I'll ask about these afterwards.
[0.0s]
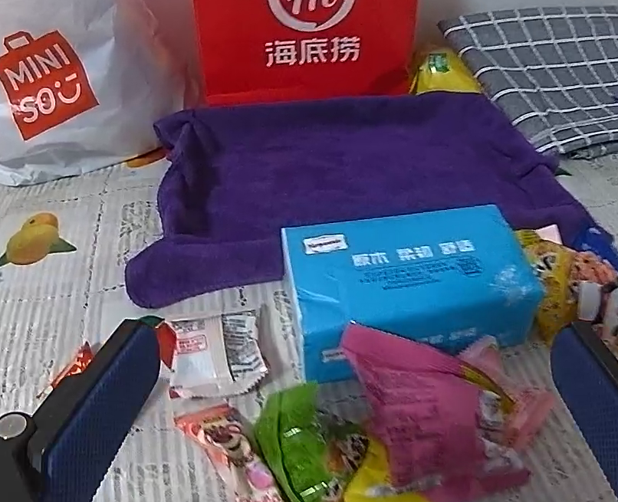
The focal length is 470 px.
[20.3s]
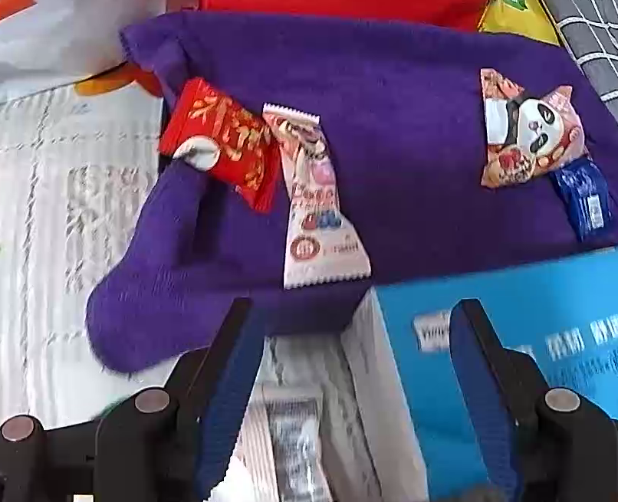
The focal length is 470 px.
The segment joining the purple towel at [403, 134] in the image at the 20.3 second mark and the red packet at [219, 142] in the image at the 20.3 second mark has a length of 13.3 cm.
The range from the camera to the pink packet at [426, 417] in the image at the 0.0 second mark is 21.0 cm.
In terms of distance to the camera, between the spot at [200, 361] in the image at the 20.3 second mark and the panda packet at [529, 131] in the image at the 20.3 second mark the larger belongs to the panda packet at [529, 131] in the image at the 20.3 second mark.
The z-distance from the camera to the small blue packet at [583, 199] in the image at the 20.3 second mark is 27.7 cm.
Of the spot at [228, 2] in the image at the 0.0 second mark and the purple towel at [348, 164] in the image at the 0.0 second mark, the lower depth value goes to the spot at [228, 2] in the image at the 0.0 second mark.
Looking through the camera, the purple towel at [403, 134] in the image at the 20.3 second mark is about 30.3 cm away.
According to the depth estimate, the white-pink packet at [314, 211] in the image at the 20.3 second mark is 22.8 cm from the camera.
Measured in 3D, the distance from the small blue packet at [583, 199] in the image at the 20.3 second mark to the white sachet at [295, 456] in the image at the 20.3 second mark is 24.1 cm.
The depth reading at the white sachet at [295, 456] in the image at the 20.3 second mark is 18.6 cm.
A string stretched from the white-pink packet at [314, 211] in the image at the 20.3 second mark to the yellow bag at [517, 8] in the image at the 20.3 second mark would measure 29.0 cm.
